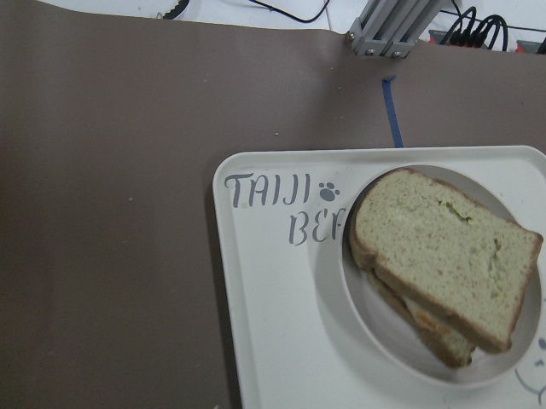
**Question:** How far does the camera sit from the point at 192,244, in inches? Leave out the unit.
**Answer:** 12.8

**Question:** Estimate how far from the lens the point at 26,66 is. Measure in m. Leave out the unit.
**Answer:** 0.339

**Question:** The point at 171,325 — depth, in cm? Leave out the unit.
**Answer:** 30.0

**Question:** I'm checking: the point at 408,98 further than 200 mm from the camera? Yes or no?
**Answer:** Yes

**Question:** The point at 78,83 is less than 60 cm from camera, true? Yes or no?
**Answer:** Yes

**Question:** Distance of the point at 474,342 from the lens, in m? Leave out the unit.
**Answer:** 0.304

